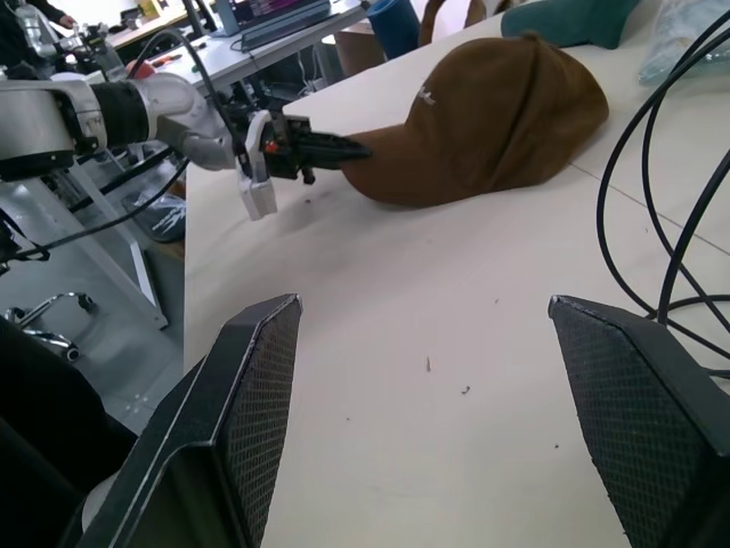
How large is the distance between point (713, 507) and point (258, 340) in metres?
0.066

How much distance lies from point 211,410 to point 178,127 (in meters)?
0.429

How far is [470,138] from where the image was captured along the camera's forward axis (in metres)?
0.417

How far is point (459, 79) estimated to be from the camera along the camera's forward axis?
1.331ft

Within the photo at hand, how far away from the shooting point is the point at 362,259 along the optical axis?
41.7cm

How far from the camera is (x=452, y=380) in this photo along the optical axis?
0.293m

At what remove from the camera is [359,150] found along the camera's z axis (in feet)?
1.438

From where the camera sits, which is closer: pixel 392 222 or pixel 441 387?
pixel 441 387

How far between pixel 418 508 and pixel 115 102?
392mm

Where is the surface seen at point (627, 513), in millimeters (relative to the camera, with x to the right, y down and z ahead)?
(43, 39, 72)

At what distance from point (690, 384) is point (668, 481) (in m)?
0.014

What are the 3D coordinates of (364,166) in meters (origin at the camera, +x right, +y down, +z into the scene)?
(0.005, -0.107, 0.448)

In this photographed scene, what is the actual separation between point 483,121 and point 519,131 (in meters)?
0.034

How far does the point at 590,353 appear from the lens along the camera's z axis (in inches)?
3.29

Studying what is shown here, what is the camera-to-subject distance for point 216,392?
2.51 inches

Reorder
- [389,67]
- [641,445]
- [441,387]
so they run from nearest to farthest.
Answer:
[641,445] < [441,387] < [389,67]

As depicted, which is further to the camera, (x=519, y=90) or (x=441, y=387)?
(x=519, y=90)

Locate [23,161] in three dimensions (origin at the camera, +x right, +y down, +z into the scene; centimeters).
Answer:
(-25.0, -8.4, 33.2)

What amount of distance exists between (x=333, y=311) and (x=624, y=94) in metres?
0.406

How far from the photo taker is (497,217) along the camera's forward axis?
0.411 m

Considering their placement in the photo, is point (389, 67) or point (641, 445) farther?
point (389, 67)

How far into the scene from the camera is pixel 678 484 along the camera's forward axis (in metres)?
0.060

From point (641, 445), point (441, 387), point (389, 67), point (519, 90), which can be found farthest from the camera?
point (389, 67)
